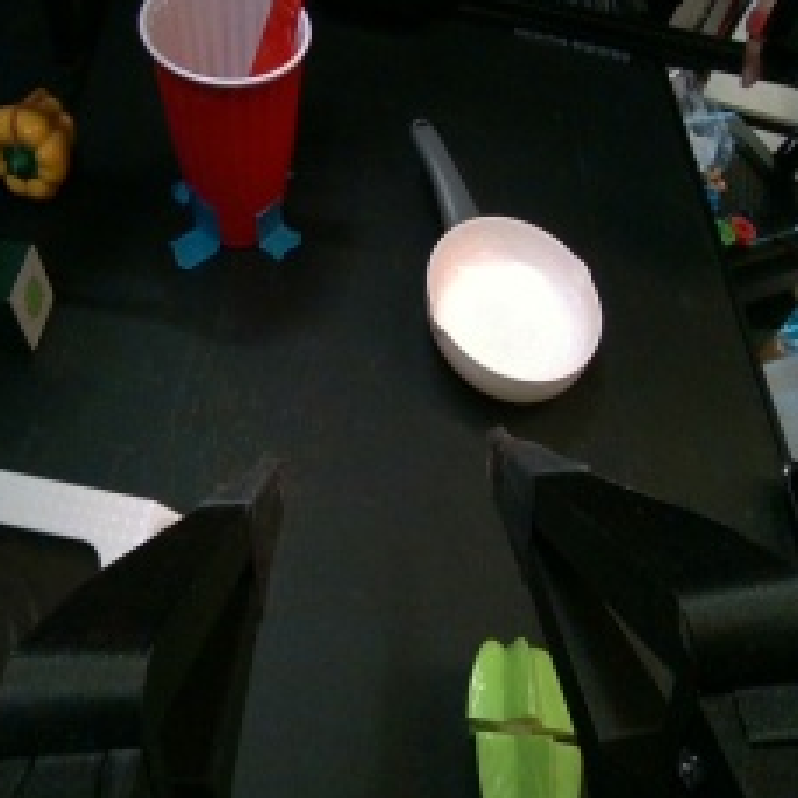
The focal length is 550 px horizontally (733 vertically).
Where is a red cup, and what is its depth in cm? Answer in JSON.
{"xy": [232, 131], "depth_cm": 32.9}
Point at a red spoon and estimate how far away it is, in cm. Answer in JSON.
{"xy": [278, 43], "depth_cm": 35.4}
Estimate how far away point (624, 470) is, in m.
0.366
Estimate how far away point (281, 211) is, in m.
0.426
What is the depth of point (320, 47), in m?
0.545
